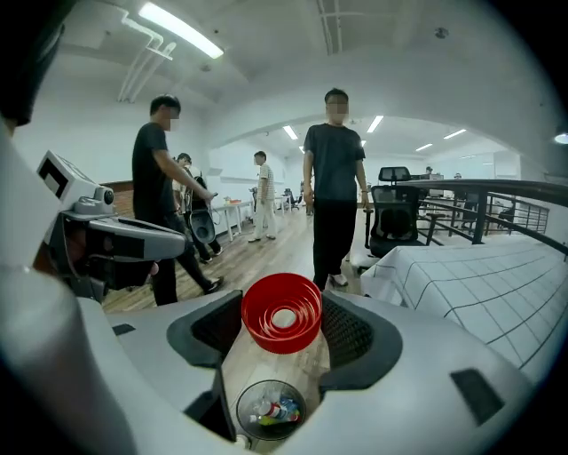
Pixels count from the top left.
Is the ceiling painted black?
No, it's white.
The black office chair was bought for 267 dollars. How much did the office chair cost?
The office chair cost 267 dollars.
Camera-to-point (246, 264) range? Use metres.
Around 1.80 m.
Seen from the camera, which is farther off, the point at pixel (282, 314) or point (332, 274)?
Point (332, 274).
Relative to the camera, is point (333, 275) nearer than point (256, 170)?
Yes.
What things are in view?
There are several people, a red round object, a gripper, a bin with colorful items, an office chair, a checked cloth, a railing, tables and ceiling lights.
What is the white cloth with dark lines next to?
The white cloth with dark lines is next to a black office chair.
